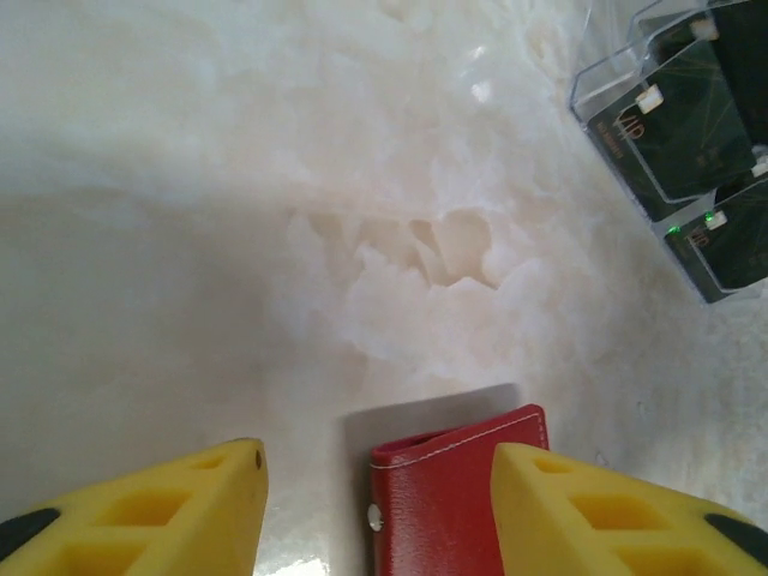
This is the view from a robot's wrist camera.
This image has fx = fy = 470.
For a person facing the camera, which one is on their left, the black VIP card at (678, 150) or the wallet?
the black VIP card
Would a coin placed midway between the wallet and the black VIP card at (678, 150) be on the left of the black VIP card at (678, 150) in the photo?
yes
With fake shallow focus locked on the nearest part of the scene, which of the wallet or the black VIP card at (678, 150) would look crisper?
the wallet
